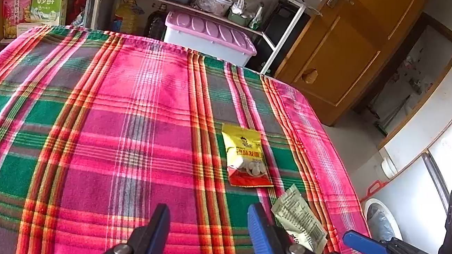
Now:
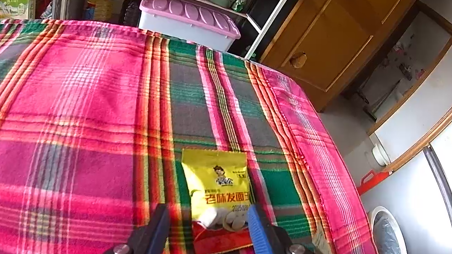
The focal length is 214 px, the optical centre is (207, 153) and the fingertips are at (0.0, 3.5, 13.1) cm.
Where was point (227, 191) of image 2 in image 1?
[249, 150]
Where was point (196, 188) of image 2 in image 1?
[231, 146]
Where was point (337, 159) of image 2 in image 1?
[331, 150]
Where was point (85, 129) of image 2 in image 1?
[158, 109]
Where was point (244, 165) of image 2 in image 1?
[259, 140]
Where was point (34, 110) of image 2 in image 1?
[118, 94]
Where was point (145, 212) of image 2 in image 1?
[199, 159]
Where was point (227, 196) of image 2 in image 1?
[249, 152]
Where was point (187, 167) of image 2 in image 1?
[225, 134]
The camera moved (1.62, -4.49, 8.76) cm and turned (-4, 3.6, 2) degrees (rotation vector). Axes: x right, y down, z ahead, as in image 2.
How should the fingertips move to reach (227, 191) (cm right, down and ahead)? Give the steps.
In image 1: (249, 150)
Lens distortion: small
Corrected for the turn = (249, 150) rotated by (4, -3.6, -2) degrees = (235, 134)
Disparity in y = 134 - 191 = -57 px
Pixels from centre = 134 - 153 = -19 px
Depth = (focal length × move down - pixels from centre × move ahead) / disparity = (214 × (-4.49) - (-19) × 8.76) / (-57) = (-960.86 - (-166.44)) / (-57) = -794.42 / (-57) = 13.9 cm
Right of the camera = (x - centre x) × depth / focal length = (227 - 207) × 13.9 / 214 = 1.3 cm
Down from the camera = (y - centre y) × depth / focal length = (191 - 153) × 13.9 / 214 = 2.5 cm
Offset = (right, down, depth) - fingertips = (1.3, 2.5, 13.9) - (0.0, 3.5, 13.1) = (1.3, -1.0, 0.8) cm
Between the fingers? maybe
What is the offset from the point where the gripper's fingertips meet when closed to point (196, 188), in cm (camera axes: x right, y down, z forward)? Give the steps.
In image 1: (231, 146)
Lens distortion: small
Corrected for the turn = (231, 146) rotated by (4, -3.6, -2) degrees = (217, 130)
Disparity in y = 130 - 188 = -58 px
Pixels from centre = 130 - 153 = -23 px
Depth = (focal length × move down - pixels from centre × move ahead) / disparity = (214 × (-4.49) - (-23) × 8.76) / (-58) = (-960.86 - (-201.48)) / (-58) = -759.38 / (-58) = 13.1 cm
Right of the camera = (x - centre x) × depth / focal length = (196 - 207) × 13.1 / 214 = -0.7 cm
Down from the camera = (y - centre y) × depth / focal length = (188 - 153) × 13.1 / 214 = 2.1 cm
Offset = (right, down, depth) - fingertips = (-0.7, 2.1, 13.1) - (0.0, 3.5, 13.1) = (-0.7, -1.4, 0.0) cm
Between the fingers? maybe
